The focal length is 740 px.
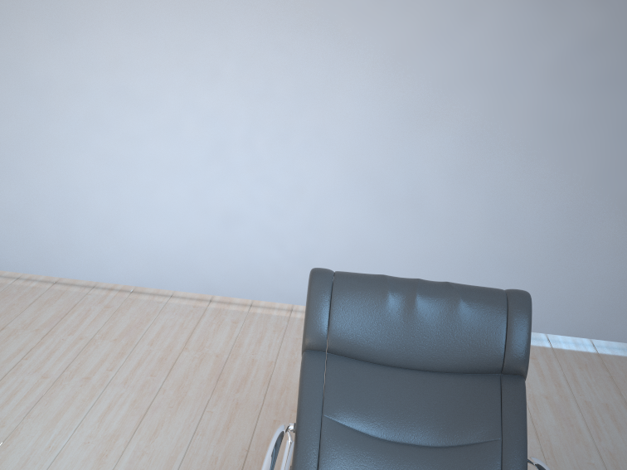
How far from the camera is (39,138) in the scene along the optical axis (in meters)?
4.25

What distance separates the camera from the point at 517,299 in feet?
7.95

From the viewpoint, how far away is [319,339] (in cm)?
240

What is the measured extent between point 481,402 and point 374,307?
1.44 feet

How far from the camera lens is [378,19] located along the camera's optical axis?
12.7 feet

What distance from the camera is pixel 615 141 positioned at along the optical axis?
12.9ft

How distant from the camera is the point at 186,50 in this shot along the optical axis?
4006 mm

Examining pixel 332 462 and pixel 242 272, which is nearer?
pixel 332 462

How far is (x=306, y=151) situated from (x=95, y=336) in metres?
1.54

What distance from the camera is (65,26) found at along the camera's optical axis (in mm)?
4030

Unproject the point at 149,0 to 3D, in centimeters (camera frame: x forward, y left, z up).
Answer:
(394, 89, 127)

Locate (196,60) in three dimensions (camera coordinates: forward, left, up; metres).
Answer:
(4.02, 0.65, 0.96)

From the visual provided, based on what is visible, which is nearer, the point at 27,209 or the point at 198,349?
the point at 198,349

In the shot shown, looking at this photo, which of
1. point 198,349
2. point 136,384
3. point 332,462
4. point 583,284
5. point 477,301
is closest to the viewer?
point 332,462

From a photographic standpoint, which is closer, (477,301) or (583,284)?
(477,301)

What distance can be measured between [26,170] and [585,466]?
3.38 m

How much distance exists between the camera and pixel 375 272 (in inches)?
169

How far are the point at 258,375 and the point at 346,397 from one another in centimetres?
144

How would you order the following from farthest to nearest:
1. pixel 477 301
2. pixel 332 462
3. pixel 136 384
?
pixel 136 384, pixel 477 301, pixel 332 462

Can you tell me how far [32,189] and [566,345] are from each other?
3.26m

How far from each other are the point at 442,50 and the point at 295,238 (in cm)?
132

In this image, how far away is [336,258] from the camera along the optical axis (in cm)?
430

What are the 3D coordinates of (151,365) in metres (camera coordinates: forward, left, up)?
(3.69, 0.82, -0.66)
